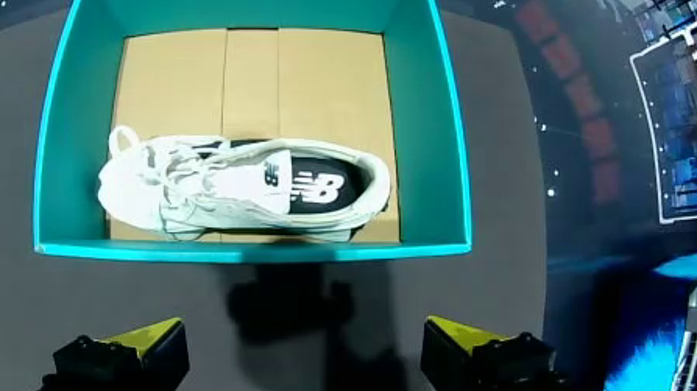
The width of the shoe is 7.4 cm.
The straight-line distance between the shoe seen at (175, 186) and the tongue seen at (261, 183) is 7.4 cm.
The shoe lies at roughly 26.7 cm from the camera.
